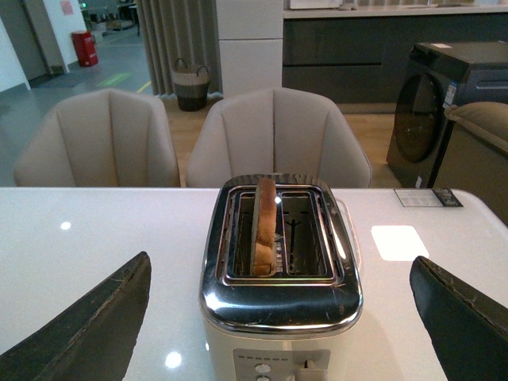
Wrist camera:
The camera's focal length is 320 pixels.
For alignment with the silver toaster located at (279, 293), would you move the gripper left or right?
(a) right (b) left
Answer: a
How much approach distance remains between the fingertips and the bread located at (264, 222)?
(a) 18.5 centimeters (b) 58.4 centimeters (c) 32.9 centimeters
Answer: a
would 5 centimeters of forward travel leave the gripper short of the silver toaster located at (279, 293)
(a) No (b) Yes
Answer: b
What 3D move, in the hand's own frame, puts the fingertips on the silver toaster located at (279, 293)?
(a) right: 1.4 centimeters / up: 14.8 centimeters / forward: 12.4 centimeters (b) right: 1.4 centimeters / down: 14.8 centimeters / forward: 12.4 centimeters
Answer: b
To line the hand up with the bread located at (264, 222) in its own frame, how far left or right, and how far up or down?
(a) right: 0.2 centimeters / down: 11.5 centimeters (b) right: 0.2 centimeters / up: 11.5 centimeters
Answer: a
